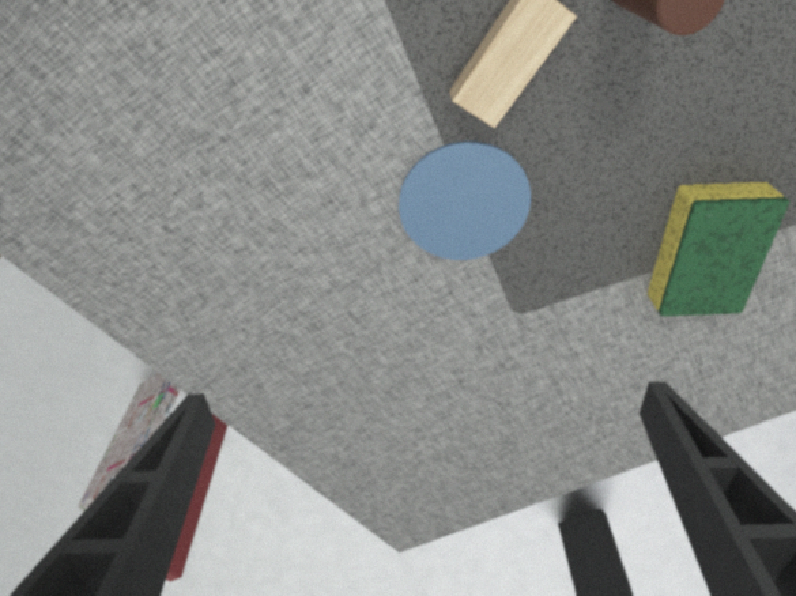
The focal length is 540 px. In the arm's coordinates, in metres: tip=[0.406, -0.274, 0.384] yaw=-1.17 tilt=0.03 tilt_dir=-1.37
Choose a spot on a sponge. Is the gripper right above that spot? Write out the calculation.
Sponge: at (715, 248)
Spot straight below the gripper: (403, 47)
Gap right in the picture ≈ 0.228 m
Gap up in the picture ≈ -0.144 m
Picture right, in the arm's axes = (cos(yaw), sin(yaw)) = (cos(-1.17), sin(-1.17)) = (0.390, -0.921)
Picture up, in the arm's axes = (-sin(yaw), cos(yaw)) = (0.921, 0.390)
Move = gap right × picture right + gap up × picture up = 0.228 × (0.390, -0.921) + (-0.144) × (0.921, 0.390) = (-0.044, -0.266) m
Target = tip + move = (0.406, -0.274) + (-0.044, -0.266) = (0.362, -0.540) m
Distance to move = √((-0.044)² + (-0.266)²) = 0.270 m
Lined up (within 0.02 m)? 0.270 ≥ 0.02, so no
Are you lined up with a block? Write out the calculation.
Block: at (510, 52)
Spot straight below the gripper: (403, 47)
Gap right in the picture ≈ 0.065 m
Gap up in the picture ≈ 0.001 m
Picture right, in the arm's axes = (cos(yaw), sin(yaw)) = (cos(-1.17), sin(-1.17)) = (0.390, -0.921)
Picture up, in the arm's axes = (-sin(yaw), cos(yaw)) = (0.921, 0.390)
Move = gap right × picture right + gap up × picture up = 0.065 × (0.390, -0.921) + 0.001 × (0.921, 0.390) = (0.026, -0.059) m
Target = tip + move = (0.406, -0.274) + (0.026, -0.059) = (0.432, -0.333) m
Distance to move = √(0.026² + (-0.059)²) = 0.064 m
Lined up (within 0.02 m)? 0.064 ≥ 0.02, so no
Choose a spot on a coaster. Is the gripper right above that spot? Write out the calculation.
Coaster: at (464, 200)
Spot straight below the gripper: (403, 47)
Gap right in the picture ≈ 0.042 m
Gap up in the picture ≈ -0.109 m
Picture right, in the arm's axes = (cos(yaw), sin(yaw)) = (cos(-1.17), sin(-1.17)) = (0.390, -0.921)
Picture up, in the arm's axes = (-sin(yaw), cos(yaw)) = (0.921, 0.390)
Move = gap right × picture right + gap up × picture up = 0.042 × (0.390, -0.921) + (-0.109) × (0.921, 0.390) = (-0.084, -0.081) m
Target = tip + move = (0.406, -0.274) + (-0.084, -0.081) = (0.322, -0.355) m
Distance to move = √((-0.084)² + (-0.081)²) = 0.117 m
Lined up (within 0.02 m)? 0.117 ≥ 0.02, so no
